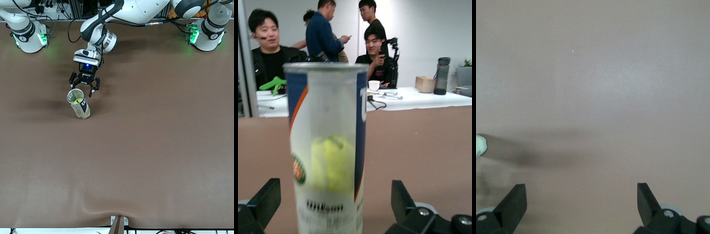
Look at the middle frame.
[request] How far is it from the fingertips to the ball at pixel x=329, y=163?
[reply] 2.6 centimeters away.
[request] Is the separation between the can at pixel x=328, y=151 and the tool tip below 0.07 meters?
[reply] yes
